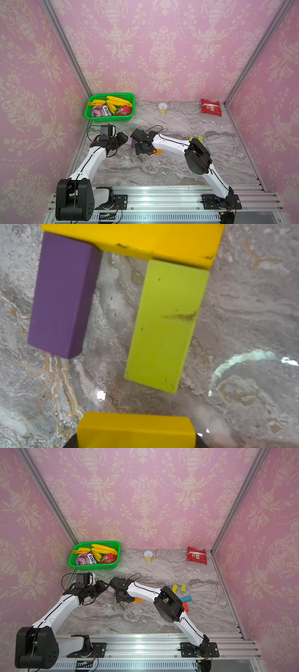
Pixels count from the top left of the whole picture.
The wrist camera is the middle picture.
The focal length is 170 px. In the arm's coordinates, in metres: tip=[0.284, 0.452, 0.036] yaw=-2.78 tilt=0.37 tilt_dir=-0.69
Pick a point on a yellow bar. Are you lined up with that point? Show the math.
Yellow bar: pixel (134, 227)
Going straight down, the gripper lands at: (134, 443)
Error right in the image ≈ 0.000 m
Error up in the image ≈ 0.106 m
Image right, in the arm's axes = (cos(yaw), sin(yaw)) = (cos(-2.78), sin(-2.78)) = (-0.935, -0.354)
Image up, in the arm's axes = (-sin(yaw), cos(yaw)) = (0.354, -0.935)
Move = error right * image right + error up * image up = 0.000 * (-0.935, -0.354) + 0.106 * (0.354, -0.935) = (0.038, -0.099) m
New position = tip + move = (0.284, 0.452) + (0.038, -0.099) = (0.322, 0.353) m
Distance to move = sqrt(0.038^2 + (-0.099)^2) = 0.106 m
Lined up (within 0.02 m)? 0.106 >= 0.02, so no
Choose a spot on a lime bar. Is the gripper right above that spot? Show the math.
Lime bar: pixel (164, 325)
Going straight down, the gripper lands at: (134, 443)
Error right in the image ≈ 0.016 m
Error up in the image ≈ 0.064 m
Image right, in the arm's axes = (cos(yaw), sin(yaw)) = (cos(-2.78), sin(-2.78)) = (-0.935, -0.354)
Image up, in the arm's axes = (-sin(yaw), cos(yaw)) = (0.354, -0.935)
Move = error right * image right + error up * image up = 0.016 * (-0.935, -0.354) + 0.064 * (0.354, -0.935) = (0.008, -0.066) m
New position = tip + move = (0.284, 0.452) + (0.008, -0.066) = (0.292, 0.386) m
Distance to move = sqrt(0.008^2 + (-0.066)^2) = 0.066 m
Lined up (within 0.02 m)? 0.066 >= 0.02, so no
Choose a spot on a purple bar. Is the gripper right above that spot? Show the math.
Purple bar: pixel (62, 294)
Going straight down, the gripper lands at: (134, 443)
Error right in the image ≈ -0.040 m
Error up in the image ≈ 0.079 m
Image right, in the arm's axes = (cos(yaw), sin(yaw)) = (cos(-2.78), sin(-2.78)) = (-0.935, -0.354)
Image up, in the arm's axes = (-sin(yaw), cos(yaw)) = (0.354, -0.935)
Move = error right * image right + error up * image up = -0.040 * (-0.935, -0.354) + 0.079 * (0.354, -0.935) = (0.065, -0.060) m
New position = tip + move = (0.284, 0.452) + (0.065, -0.060) = (0.349, 0.392) m
Distance to move = sqrt(0.065^2 + (-0.060)^2) = 0.088 m
Lined up (within 0.02 m)? 0.088 >= 0.02, so no
